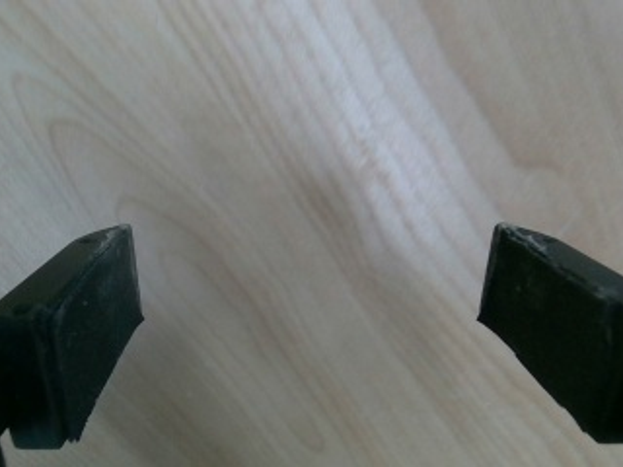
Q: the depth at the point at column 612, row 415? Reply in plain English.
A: In this image, the depth of the point at column 612, row 415 is roughly 6.9 cm.
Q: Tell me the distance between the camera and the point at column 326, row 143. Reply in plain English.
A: Looking through the camera, the point at column 326, row 143 is about 13.6 cm away.
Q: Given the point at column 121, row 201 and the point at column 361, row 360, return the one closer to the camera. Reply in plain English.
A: Checking the point at column 121, row 201 against the point at column 361, row 360, the one with less depth is the point at column 121, row 201.
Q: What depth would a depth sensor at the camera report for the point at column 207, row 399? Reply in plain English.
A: The depth of the point at column 207, row 399 is 15.5 cm.
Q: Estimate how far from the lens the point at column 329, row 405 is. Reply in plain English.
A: From the lens, the point at column 329, row 405 is about 16.4 cm away.
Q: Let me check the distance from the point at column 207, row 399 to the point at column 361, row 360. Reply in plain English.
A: Straight-line distance, the point at column 207, row 399 to the point at column 361, row 360: 5.9 cm.
